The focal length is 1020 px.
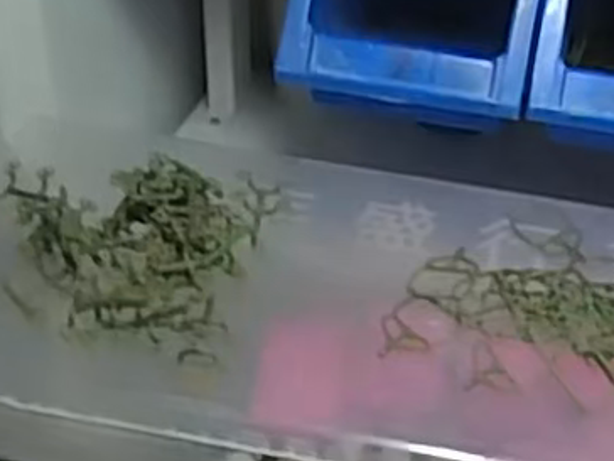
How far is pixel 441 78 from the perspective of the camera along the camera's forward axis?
1.631ft

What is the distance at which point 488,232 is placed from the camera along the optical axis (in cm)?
46.4

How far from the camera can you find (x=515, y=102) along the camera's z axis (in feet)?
1.590

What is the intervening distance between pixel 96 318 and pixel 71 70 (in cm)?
22.7

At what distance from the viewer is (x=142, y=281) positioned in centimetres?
43.3

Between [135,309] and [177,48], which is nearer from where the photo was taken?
[135,309]

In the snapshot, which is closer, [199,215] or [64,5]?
[199,215]

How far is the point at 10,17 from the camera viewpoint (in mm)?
548

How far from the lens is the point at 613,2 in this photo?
0.550 m

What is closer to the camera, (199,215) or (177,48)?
(199,215)

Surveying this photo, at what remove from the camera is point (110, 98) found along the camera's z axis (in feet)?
2.131

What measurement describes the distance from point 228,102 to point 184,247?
337mm

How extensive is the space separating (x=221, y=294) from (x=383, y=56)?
0.502 feet

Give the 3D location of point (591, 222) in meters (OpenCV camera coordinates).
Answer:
(0.133, -0.004, 0.469)

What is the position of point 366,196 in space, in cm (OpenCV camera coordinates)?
(2.8, -1.6, 48.2)

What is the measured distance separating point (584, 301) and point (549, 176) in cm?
34.9

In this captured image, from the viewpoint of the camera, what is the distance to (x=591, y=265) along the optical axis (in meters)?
0.441

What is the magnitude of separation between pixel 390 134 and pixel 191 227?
0.377m

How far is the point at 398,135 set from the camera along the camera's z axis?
2.581 feet

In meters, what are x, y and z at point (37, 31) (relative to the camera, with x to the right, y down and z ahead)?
(-0.141, -0.105, 0.561)

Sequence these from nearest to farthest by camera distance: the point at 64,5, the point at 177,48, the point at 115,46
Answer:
the point at 64,5, the point at 115,46, the point at 177,48

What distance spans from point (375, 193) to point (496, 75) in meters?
0.083

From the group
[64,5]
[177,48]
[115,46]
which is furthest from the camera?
[177,48]
